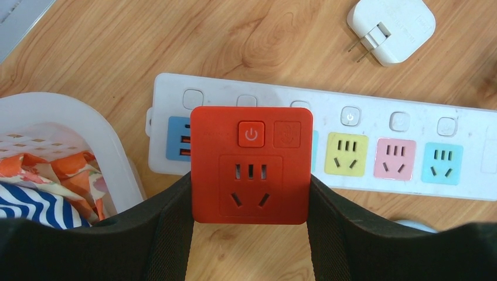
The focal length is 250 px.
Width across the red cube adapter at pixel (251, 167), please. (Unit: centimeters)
6 centimeters
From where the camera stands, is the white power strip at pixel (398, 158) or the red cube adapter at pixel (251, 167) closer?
the red cube adapter
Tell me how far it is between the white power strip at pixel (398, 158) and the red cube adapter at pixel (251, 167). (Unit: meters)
0.15 meters
